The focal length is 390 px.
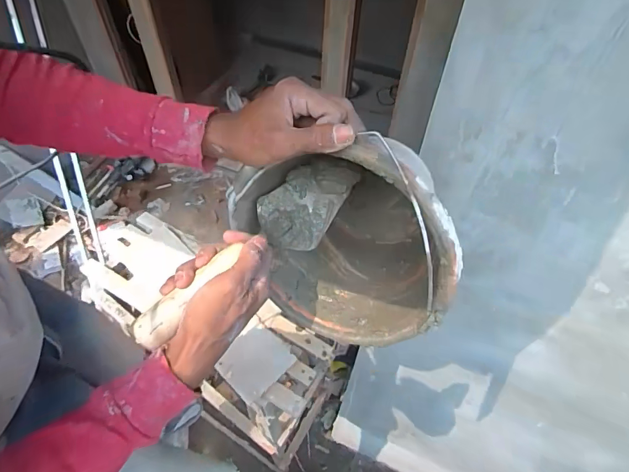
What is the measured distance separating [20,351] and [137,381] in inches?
8.42

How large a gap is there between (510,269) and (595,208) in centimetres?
21.1

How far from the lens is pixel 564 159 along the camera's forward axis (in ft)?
1.822

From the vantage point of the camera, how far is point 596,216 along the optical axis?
1.939 feet

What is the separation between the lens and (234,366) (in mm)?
1309

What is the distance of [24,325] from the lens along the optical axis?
46.0 centimetres

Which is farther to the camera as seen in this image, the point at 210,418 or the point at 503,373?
the point at 210,418

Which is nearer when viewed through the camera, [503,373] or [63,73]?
[63,73]

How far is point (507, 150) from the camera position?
0.585 m

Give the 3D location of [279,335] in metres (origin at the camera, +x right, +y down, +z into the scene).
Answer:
(-0.127, 0.362, 1.415)

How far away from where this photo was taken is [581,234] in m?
0.624

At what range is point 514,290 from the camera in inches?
31.26

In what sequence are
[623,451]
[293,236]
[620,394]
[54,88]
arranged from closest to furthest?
[54,88] → [293,236] → [620,394] → [623,451]

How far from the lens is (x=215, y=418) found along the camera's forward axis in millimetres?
2234

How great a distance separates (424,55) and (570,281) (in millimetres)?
2269

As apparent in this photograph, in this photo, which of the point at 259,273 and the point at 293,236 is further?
the point at 293,236

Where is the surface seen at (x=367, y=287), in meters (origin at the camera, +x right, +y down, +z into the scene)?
(0.068, 0.067, 0.504)

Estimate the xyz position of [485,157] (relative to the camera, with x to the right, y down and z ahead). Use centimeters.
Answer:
(26.5, -12.1, 60.6)

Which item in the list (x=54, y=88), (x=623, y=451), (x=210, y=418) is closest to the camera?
(x=54, y=88)

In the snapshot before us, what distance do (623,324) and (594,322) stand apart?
4.5cm

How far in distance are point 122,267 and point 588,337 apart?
152.4 cm

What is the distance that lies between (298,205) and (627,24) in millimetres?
408

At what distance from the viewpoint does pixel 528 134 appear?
559 millimetres
